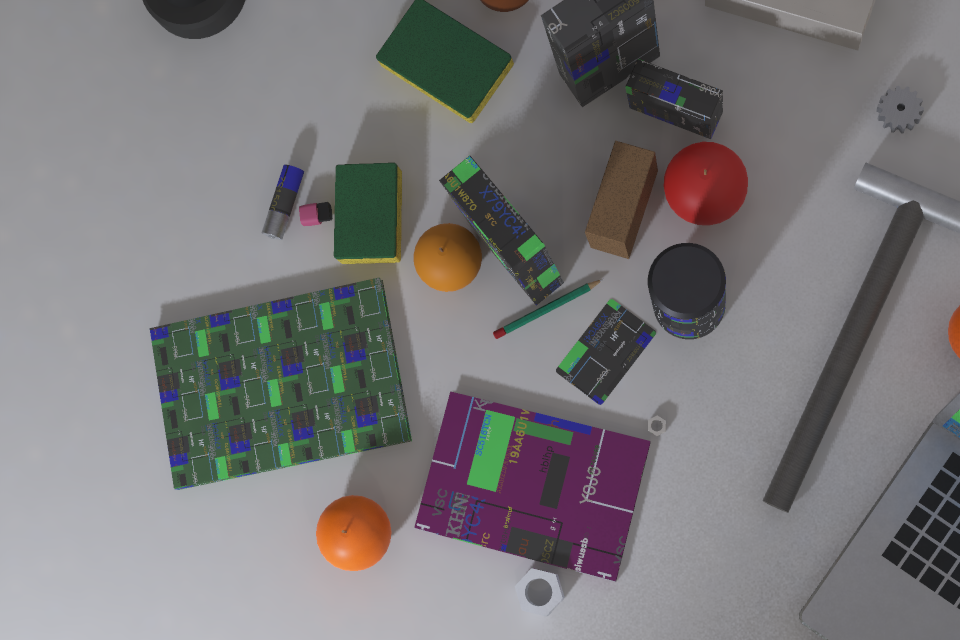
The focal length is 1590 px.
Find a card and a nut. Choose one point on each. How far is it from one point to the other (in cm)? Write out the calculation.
Card: at (605, 351), depth ~ 146.8 cm
Nut: at (525, 599), depth ~ 142.2 cm
Difference in the image plane ~ 23.4 cm
Depth difference = 146.8 - 142.2 = 4.6 cm
Distance = sqrt(difference in the image plane**2 + depth difference**2) = sqrt(23.4**2 + 4.6**2) = 23.8 cm
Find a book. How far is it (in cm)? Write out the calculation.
Pixel: (279, 384)
Edge pixels: (162, 408), (396, 359)
Span in pixels = sqrt((396 - 162)**2 + (408 - 359)**2) = 239 px
True span ~ 23.0 cm
Depth = focal length * true span / span in pixels = 1590 * 23.0 / 239 = 153.0 cm
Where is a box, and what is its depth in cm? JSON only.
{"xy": [600, 42], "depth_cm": 138.1}
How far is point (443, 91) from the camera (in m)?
1.51
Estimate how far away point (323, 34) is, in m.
1.56
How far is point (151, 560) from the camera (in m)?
1.50
